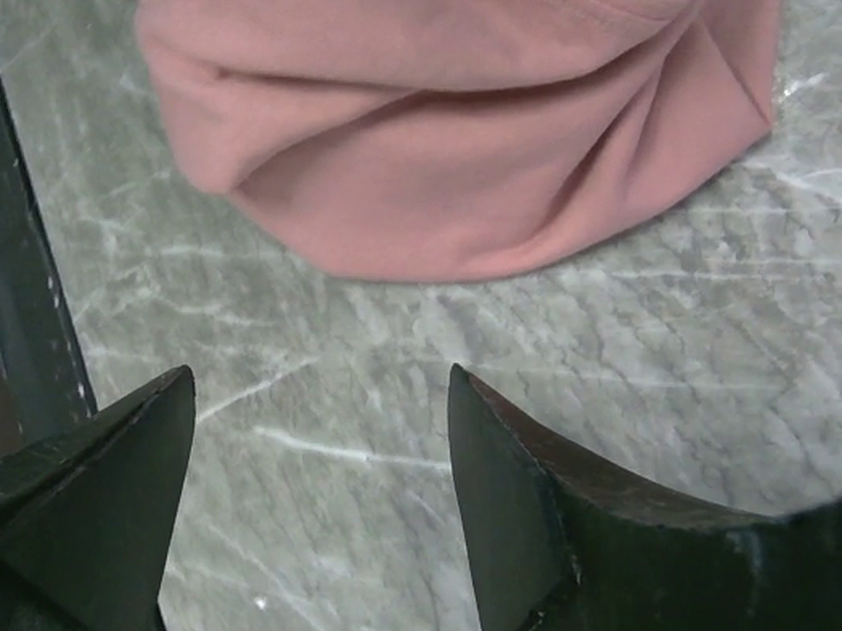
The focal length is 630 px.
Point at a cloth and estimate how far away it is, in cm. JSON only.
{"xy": [429, 100], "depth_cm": 18.7}
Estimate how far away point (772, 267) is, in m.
0.179
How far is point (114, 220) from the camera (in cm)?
32.2
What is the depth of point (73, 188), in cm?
33.8
